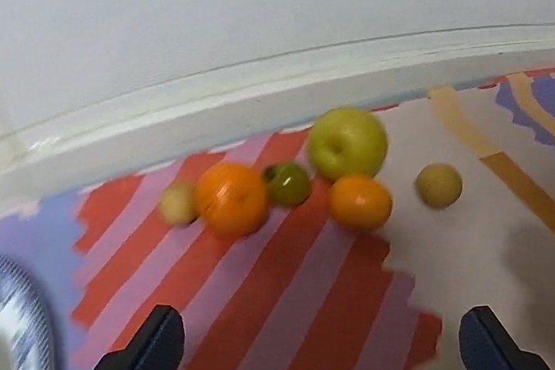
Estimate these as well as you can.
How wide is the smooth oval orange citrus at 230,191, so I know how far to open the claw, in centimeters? Roughly 4.0 centimeters.
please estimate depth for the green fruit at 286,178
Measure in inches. Roughly 9.3 inches.
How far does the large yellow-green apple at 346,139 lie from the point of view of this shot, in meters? Roughly 0.234 meters.
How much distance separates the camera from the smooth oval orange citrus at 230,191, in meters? Roughly 0.212 meters.
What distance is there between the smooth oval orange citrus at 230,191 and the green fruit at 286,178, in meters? Roughly 0.037 meters.
